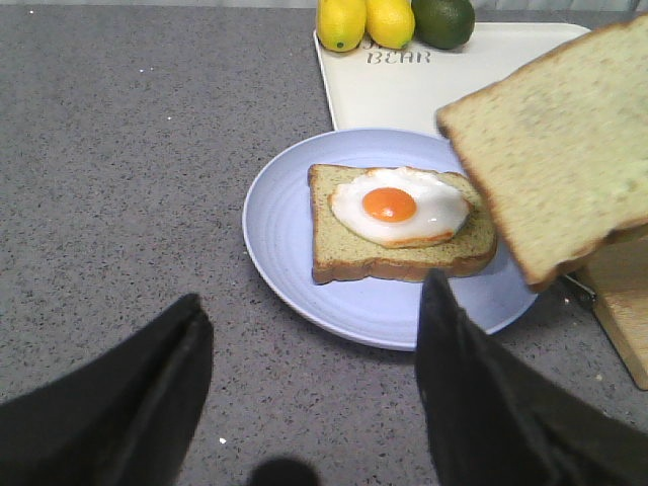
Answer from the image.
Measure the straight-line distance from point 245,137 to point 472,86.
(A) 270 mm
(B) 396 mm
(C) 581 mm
(A) 270 mm
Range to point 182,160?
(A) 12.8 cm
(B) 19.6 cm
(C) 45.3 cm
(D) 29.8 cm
(C) 45.3 cm
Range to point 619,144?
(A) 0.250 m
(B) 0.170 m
(A) 0.250 m
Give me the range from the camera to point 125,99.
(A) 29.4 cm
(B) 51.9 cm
(B) 51.9 cm
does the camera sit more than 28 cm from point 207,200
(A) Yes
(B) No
(A) Yes
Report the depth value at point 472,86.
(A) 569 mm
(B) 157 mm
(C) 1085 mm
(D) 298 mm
(A) 569 mm
